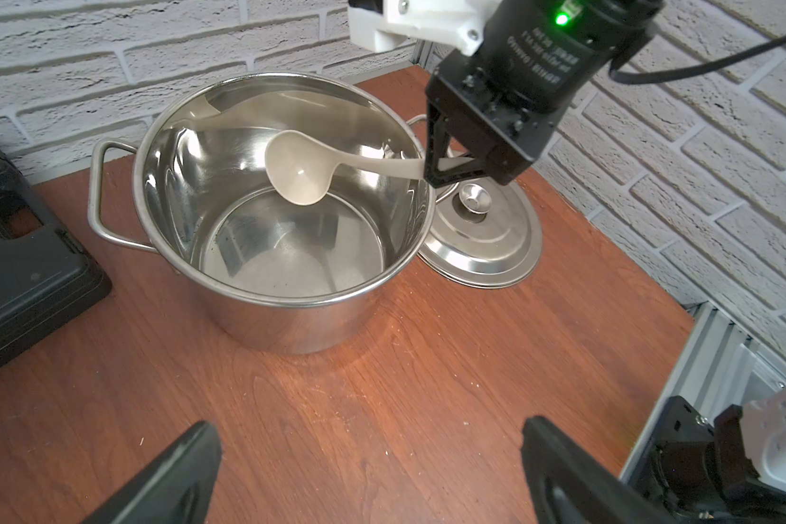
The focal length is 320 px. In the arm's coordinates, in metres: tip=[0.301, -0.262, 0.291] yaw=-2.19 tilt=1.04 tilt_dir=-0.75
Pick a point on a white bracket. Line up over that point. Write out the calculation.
White bracket: pixel (428, 10)
Going straight down, the gripper lands at: (313, 450)
Gap right in the picture: about 0.026 m
Gap up in the picture: about 0.194 m
Picture right, in the arm's axes = (cos(yaw), sin(yaw)) = (cos(-2.19), sin(-2.19)) = (-0.580, -0.814)
Picture up, in the arm's axes = (-sin(yaw), cos(yaw)) = (0.814, -0.580)
Move = gap right * picture right + gap up * picture up = 0.026 * (-0.580, -0.814) + 0.194 * (0.814, -0.580) = (0.143, -0.134) m
Goal = tip + move = (0.301, -0.262) + (0.143, -0.134) = (0.444, -0.396) m
Distance to move = sqrt(0.143^2 + (-0.134)^2) = 0.196 m
Lined up already (within 0.02 m)? 0.196 >= 0.02, so no
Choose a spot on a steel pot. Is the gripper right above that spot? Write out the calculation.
Steel pot: pixel (286, 267)
Going straight down, the gripper lands at: (313, 450)
Gap right in the picture: about -0.053 m
Gap up in the picture: about 0.188 m
Picture right, in the arm's axes = (cos(yaw), sin(yaw)) = (cos(-2.19), sin(-2.19)) = (-0.580, -0.814)
Picture up, in the arm's axes = (-sin(yaw), cos(yaw)) = (0.814, -0.580)
Move = gap right * picture right + gap up * picture up = -0.053 * (-0.580, -0.814) + 0.188 * (0.814, -0.580) = (0.184, -0.066) m
Goal = tip + move = (0.301, -0.262) + (0.184, -0.066) = (0.485, -0.328) m
Distance to move = sqrt(0.184^2 + (-0.066)^2) = 0.195 m
Lined up (within 0.02 m)? 0.195 >= 0.02, so no
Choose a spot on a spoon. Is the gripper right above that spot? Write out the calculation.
Spoon: pixel (302, 161)
Going straight down, the gripper lands at: (313, 450)
Gap right in the picture: about -0.046 m
Gap up in the picture: about 0.259 m
Picture right, in the arm's axes = (cos(yaw), sin(yaw)) = (cos(-2.19), sin(-2.19)) = (-0.580, -0.814)
Picture up, in the arm's axes = (-sin(yaw), cos(yaw)) = (0.814, -0.580)
Move = gap right * picture right + gap up * picture up = -0.046 * (-0.580, -0.814) + 0.259 * (0.814, -0.580) = (0.238, -0.113) m
Goal = tip + move = (0.301, -0.262) + (0.238, -0.113) = (0.539, -0.375) m
Distance to move = sqrt(0.238^2 + (-0.113)^2) = 0.263 m
Lined up (within 0.02 m)? 0.263 >= 0.02, so no
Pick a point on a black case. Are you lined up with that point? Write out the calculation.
Black case: pixel (7, 283)
Going straight down, the gripper lands at: (313, 450)
Gap right in the picture: about -0.292 m
Gap up in the picture: about 0.120 m
Picture right, in the arm's axes = (cos(yaw), sin(yaw)) = (cos(-2.19), sin(-2.19)) = (-0.580, -0.814)
Picture up, in the arm's axes = (-sin(yaw), cos(yaw)) = (0.814, -0.580)
Move = gap right * picture right + gap up * picture up = -0.292 * (-0.580, -0.814) + 0.120 * (0.814, -0.580) = (0.267, 0.168) m
Goal = tip + move = (0.301, -0.262) + (0.267, 0.168) = (0.568, -0.094) m
Distance to move = sqrt(0.267^2 + 0.168^2) = 0.315 m
Lined up (within 0.02 m)? 0.315 >= 0.02, so no
